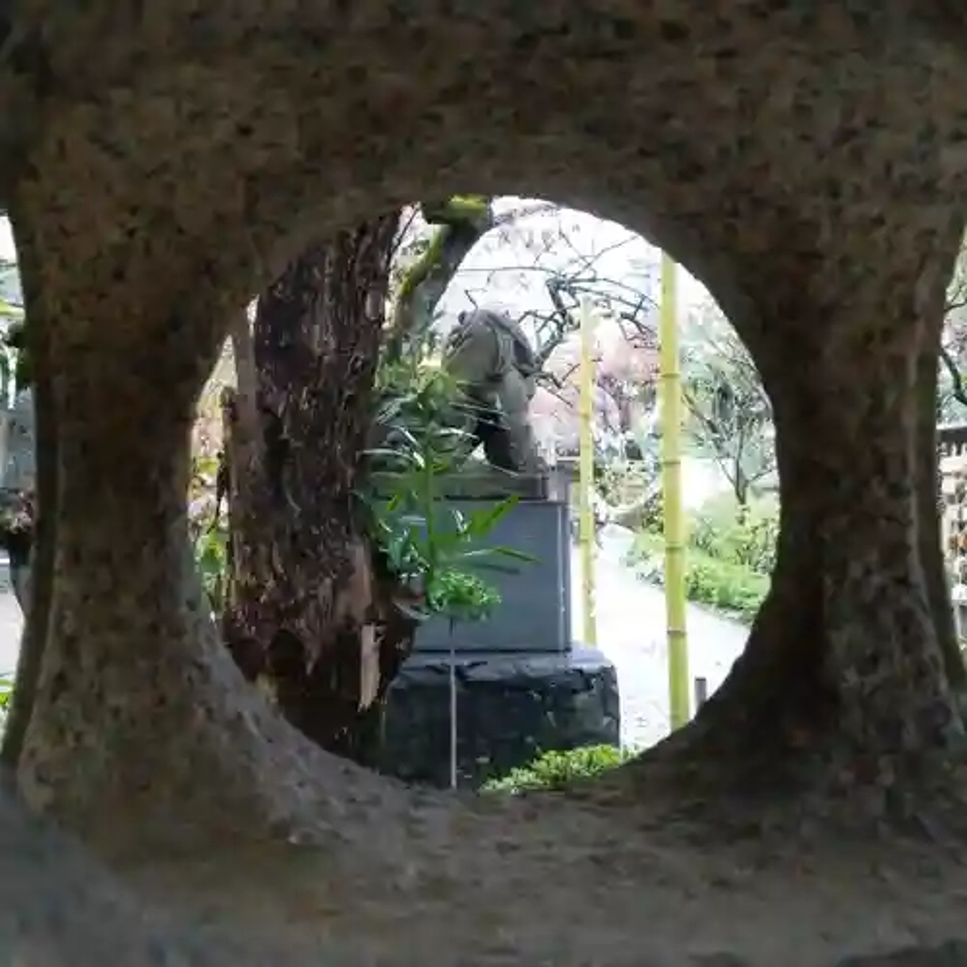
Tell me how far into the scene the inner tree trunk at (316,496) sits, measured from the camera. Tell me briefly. The z-distance from the camera to the inner tree trunk at (316,496) is 193.9 inches.
